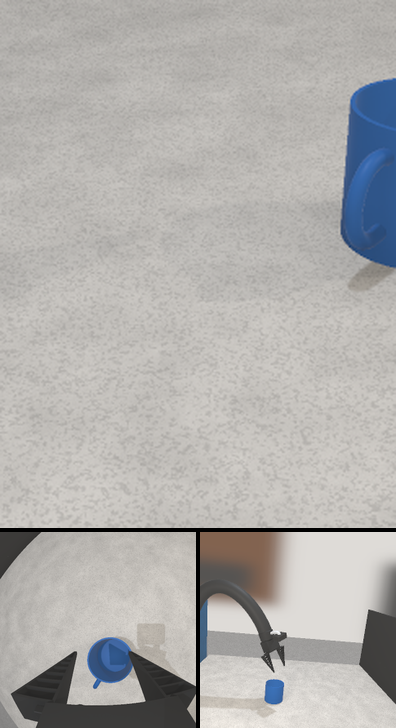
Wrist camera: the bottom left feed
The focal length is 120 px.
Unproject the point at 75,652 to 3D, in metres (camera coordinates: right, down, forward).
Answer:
(-0.027, 0.027, 0.145)

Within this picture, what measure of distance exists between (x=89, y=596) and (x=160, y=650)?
0.242m

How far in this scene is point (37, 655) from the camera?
0.360 m

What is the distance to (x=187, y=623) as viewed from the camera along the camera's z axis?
27.5cm

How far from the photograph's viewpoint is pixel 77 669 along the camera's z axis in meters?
0.327

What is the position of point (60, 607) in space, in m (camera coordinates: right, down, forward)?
(-0.114, -0.068, 0.357)

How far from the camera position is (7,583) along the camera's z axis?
1.441 ft

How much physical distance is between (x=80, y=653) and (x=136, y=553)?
1.135 feet

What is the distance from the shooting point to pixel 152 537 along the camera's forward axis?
12.41 inches

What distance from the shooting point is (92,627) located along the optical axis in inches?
12.97

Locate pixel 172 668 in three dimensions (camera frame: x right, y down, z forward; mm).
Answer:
(199, 100, 273)

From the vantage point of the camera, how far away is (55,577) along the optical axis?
374mm

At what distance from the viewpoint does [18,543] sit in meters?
0.399

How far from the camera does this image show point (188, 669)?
0.859 feet

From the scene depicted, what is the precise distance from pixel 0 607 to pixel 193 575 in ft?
2.487

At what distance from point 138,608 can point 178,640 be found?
0.139 m
